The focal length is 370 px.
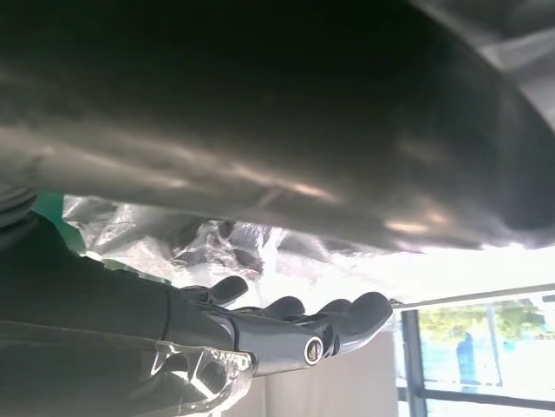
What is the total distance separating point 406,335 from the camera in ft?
8.989

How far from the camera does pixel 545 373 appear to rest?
6.776ft

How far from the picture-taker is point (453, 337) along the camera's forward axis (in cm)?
249.9

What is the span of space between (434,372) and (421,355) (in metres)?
0.134

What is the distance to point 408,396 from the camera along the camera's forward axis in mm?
2608

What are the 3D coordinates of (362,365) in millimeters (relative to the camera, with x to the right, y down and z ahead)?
(613, 1122, 2636)

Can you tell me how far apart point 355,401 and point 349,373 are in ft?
0.635

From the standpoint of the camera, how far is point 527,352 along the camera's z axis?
7.089 feet

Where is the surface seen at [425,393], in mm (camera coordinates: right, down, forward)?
(1027, 1280, 2530)

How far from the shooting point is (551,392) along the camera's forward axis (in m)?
2.017

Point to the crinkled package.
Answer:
(285, 248)

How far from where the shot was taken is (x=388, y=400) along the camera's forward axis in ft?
8.225

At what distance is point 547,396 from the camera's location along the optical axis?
2.027 meters
